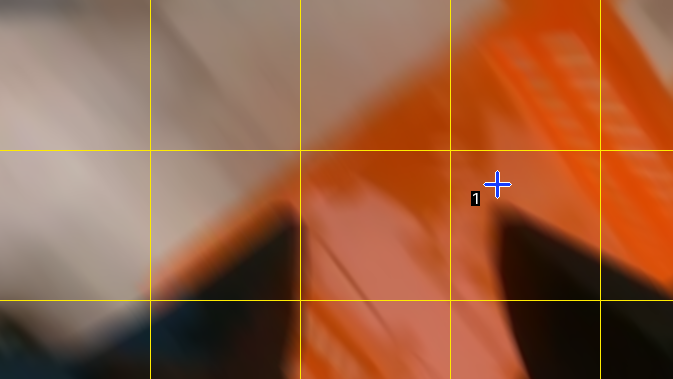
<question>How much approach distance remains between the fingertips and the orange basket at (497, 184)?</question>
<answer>Close to 64 mm.</answer>
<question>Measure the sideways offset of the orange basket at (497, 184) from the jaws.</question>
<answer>Best guess: 34 mm to the right.</answer>
